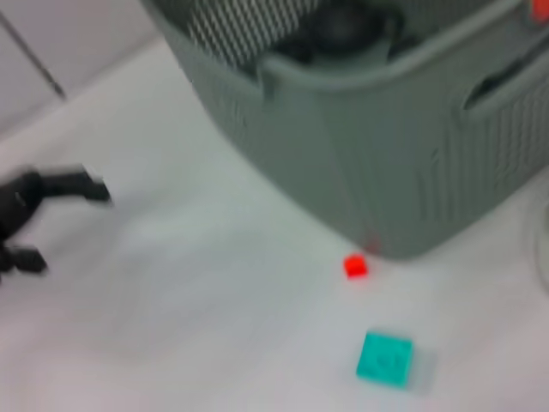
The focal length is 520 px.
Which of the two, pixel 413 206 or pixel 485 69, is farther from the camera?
pixel 413 206

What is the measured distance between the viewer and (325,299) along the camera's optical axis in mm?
417

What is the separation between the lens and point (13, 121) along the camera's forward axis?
2.530ft

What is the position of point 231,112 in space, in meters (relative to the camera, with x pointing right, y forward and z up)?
(-0.043, 0.454, 0.083)

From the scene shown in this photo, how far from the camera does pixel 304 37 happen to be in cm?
63.5

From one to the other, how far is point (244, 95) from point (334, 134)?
0.339ft

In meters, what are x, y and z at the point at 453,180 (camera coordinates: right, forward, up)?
(0.118, 0.355, 0.019)

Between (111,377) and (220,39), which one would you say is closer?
(111,377)

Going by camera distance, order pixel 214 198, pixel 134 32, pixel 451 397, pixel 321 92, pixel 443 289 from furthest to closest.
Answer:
pixel 134 32 > pixel 214 198 > pixel 443 289 > pixel 451 397 > pixel 321 92

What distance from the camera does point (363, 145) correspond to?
306 mm

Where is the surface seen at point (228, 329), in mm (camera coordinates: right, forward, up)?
(-42, 426, -99)

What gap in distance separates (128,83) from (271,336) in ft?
1.655

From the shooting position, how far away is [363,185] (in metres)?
0.336

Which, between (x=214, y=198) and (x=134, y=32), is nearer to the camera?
(x=214, y=198)

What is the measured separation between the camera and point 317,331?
1.311 ft

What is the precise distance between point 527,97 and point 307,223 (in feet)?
0.699

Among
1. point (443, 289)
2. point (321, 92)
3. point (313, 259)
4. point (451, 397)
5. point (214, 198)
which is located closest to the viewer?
point (321, 92)

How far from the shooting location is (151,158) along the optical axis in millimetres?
624

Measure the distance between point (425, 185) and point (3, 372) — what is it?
0.401 meters

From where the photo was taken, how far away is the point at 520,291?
0.370 m

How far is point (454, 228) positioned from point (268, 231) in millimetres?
168

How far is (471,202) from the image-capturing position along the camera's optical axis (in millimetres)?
387

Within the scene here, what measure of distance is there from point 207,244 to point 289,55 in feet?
0.888
